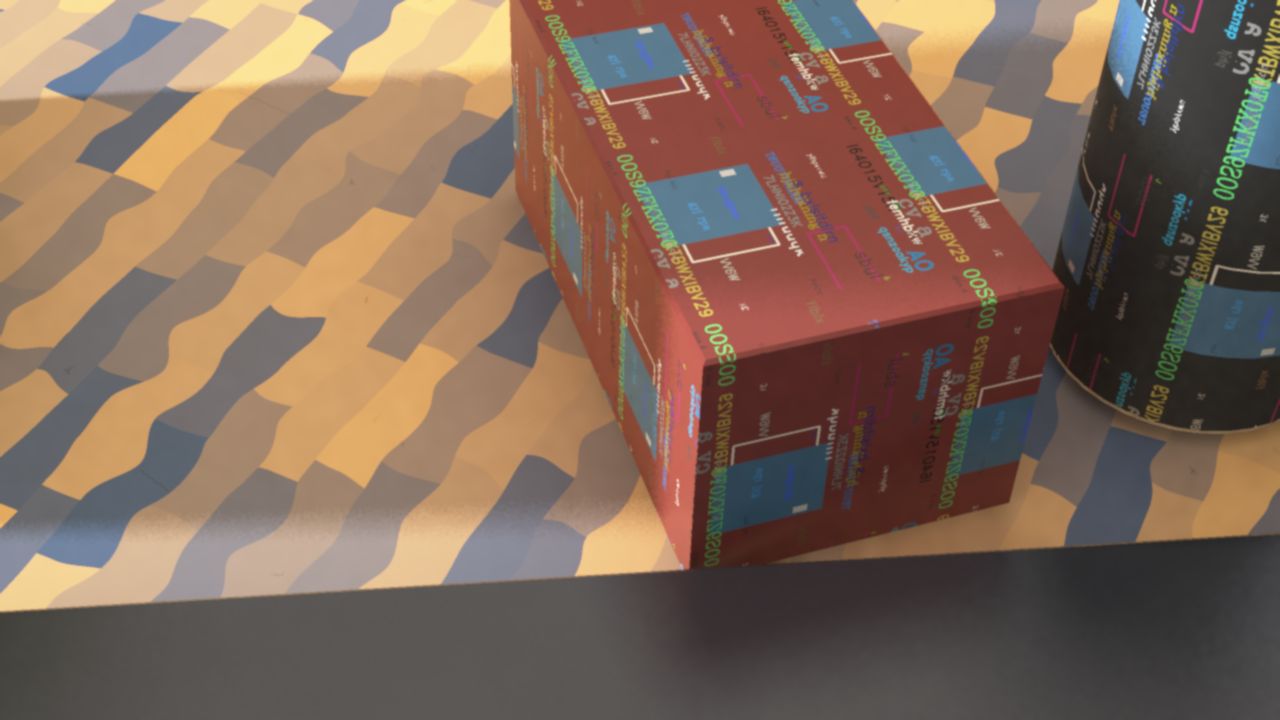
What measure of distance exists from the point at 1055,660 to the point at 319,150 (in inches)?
9.43

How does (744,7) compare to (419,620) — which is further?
(744,7)

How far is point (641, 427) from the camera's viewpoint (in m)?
0.386

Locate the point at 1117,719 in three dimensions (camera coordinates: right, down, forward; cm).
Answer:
(9.1, 6.8, 34.0)

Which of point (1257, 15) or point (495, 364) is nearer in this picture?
point (1257, 15)

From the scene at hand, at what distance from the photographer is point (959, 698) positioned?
34.2 cm

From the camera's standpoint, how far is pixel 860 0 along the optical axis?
1.753 ft

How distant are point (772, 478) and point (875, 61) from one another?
0.335ft

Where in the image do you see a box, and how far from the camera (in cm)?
[777, 269], 34.8 cm

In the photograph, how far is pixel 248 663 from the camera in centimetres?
34.4

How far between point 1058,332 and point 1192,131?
7.5cm

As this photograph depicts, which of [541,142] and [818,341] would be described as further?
[541,142]

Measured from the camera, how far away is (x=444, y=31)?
1.698 ft

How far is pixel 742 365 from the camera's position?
1.092 ft

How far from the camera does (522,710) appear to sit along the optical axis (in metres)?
0.338

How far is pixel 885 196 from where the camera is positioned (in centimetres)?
36.5

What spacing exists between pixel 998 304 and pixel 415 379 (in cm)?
14.2

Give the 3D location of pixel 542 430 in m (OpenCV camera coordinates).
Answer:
(-0.022, 0.016, 0.406)
